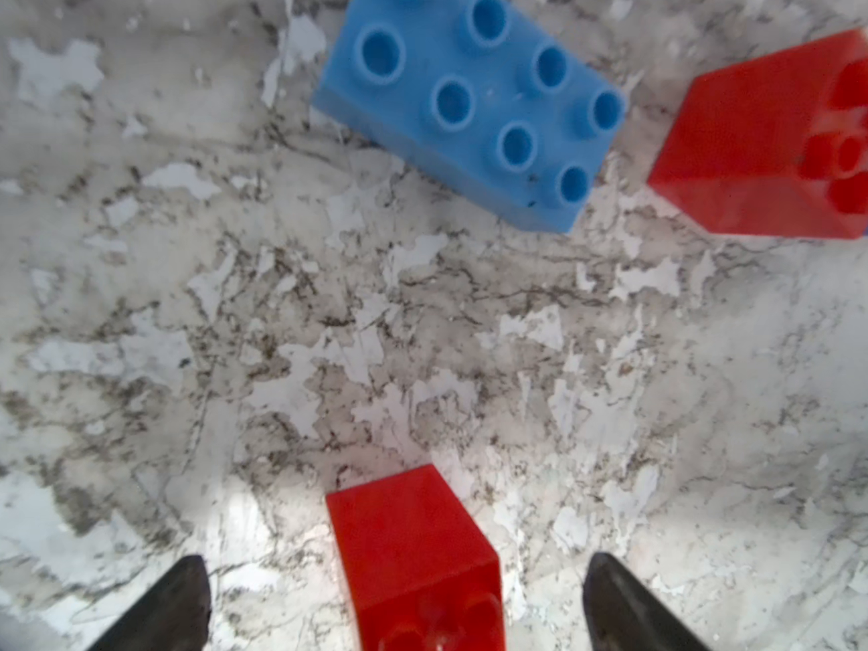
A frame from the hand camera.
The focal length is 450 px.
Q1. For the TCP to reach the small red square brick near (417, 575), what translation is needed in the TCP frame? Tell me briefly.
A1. 0.006 meters right, 0.002 meters down and 0.001 meters forward, gripper frame.

